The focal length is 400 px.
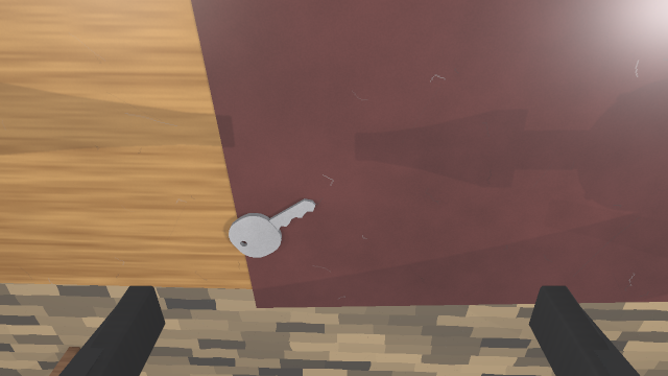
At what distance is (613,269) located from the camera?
228 millimetres

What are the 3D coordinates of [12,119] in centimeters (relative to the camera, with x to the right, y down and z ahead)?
(-15.5, -3.3, 19.1)

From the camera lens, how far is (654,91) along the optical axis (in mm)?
175

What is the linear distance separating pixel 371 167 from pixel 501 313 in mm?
1127

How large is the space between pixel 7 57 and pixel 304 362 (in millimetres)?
1281

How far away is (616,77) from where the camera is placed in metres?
0.17

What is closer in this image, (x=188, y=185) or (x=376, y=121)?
(x=376, y=121)

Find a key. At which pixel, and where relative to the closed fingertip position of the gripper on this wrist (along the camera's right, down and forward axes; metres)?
[264, 229], offset (-0.041, -0.007, 0.116)

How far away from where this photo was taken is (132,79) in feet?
0.59

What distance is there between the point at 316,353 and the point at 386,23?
1.25m

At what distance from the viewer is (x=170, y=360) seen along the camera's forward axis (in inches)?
51.30

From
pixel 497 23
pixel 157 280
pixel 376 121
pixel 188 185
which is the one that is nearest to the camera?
pixel 497 23

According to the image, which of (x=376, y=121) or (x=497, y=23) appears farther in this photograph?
(x=376, y=121)

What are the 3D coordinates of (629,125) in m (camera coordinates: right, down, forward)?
(0.137, -0.029, 0.183)

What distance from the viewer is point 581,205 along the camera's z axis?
206 millimetres

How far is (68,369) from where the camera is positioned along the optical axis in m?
0.08

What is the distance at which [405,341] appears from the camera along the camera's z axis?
1223 mm

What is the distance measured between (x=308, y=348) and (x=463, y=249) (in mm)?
1144
